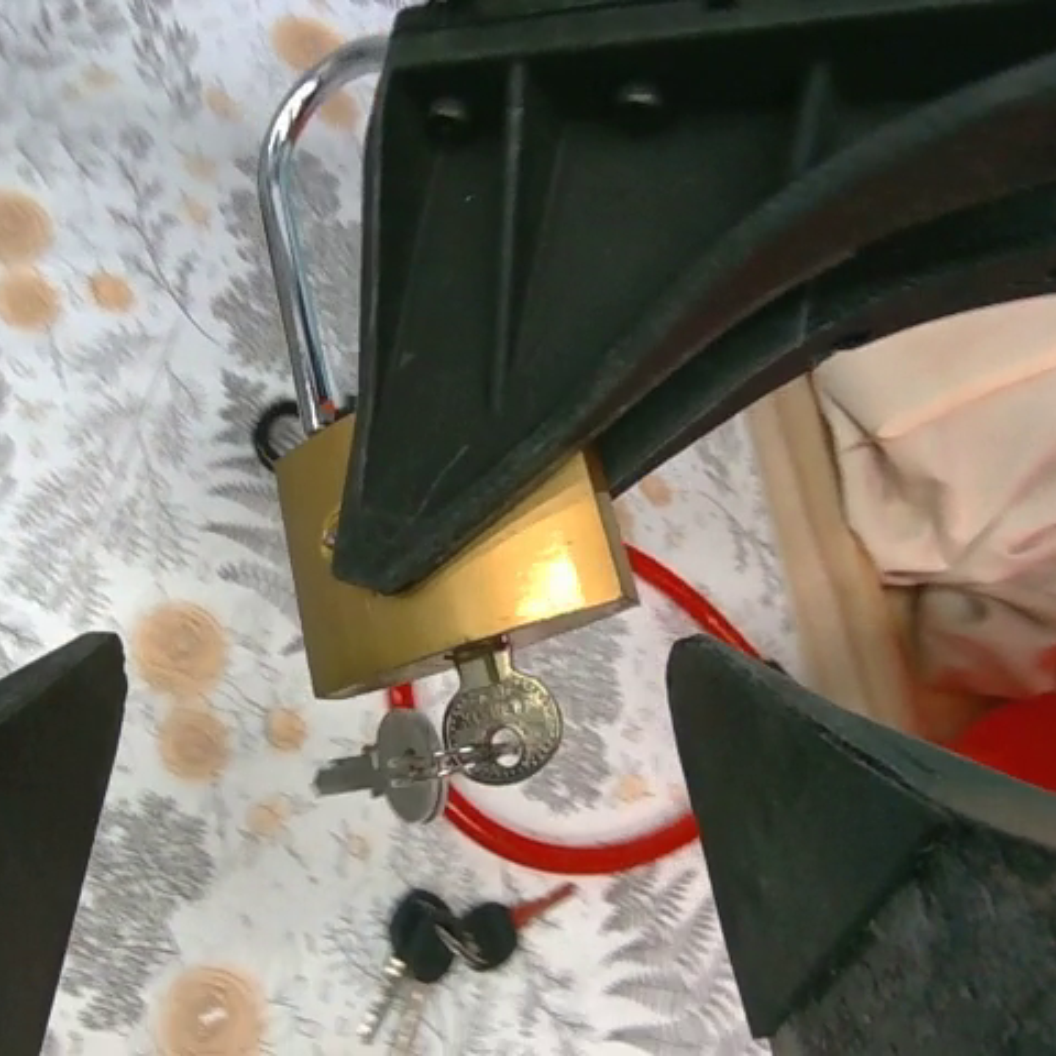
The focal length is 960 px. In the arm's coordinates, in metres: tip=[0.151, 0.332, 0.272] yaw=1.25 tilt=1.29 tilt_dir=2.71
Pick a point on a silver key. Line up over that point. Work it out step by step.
Silver key: pixel (498, 722)
Spot straight below the gripper: (380, 667)
Offset right in the picture: about 0.016 m
Offset up in the picture: about -0.010 m
Picture right, in the arm's axes = (cos(yaw), sin(yaw)) = (cos(1.25), sin(1.25)) = (0.315, 0.949)
Picture up, in the arm's axes = (-sin(yaw), cos(yaw)) = (-0.949, 0.315)
Move = offset right * picture right + offset up * picture up = 0.016 * (0.315, 0.949) + (-0.010) * (-0.949, 0.315) = (0.015, 0.012) m
Target = tip + move = (0.151, 0.332) + (0.015, 0.012) = (0.166, 0.344) m
Distance to move = sqrt(0.015^2 + 0.012^2) = 0.019 m
Lined up before the move (within 0.02 m)? 0.019 < 0.02, so yes
